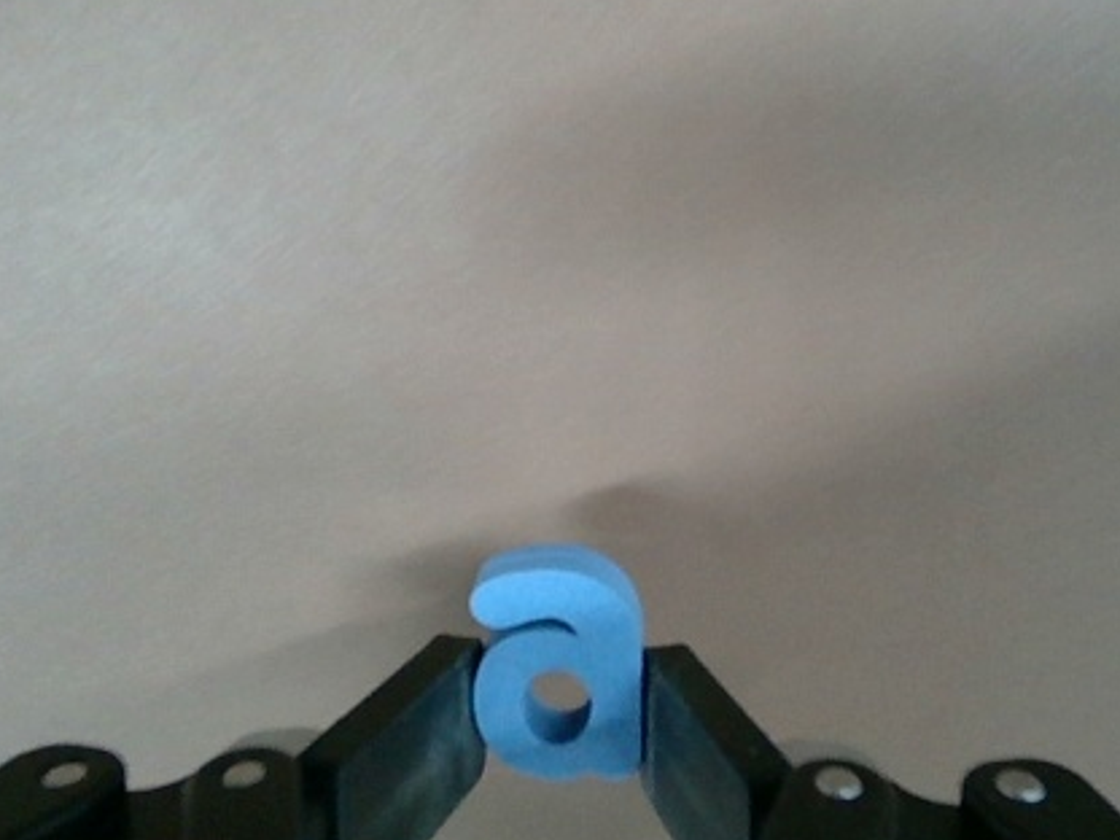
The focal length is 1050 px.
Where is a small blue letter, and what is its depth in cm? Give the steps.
Pixel: (561, 607)
Opposite edges: (555, 545), (555, 779)
Size in the image = 779 - 545 = 234 px
Physical size ≈ 3.3 cm
Depth = focal length * physical size / size in the image = 1050 * 3.3 / 234 = 14.8 cm
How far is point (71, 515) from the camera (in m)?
0.180
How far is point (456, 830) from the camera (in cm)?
18.9
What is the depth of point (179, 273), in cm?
17.3
